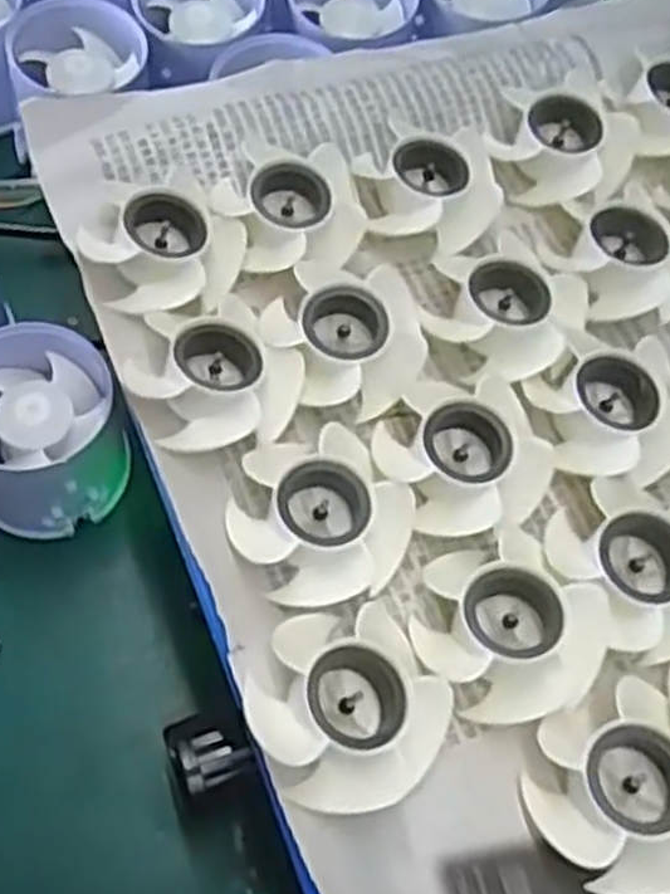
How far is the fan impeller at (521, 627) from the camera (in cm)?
23.5
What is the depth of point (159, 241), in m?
0.271
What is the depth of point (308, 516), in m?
0.238
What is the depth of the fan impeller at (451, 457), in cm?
25.5
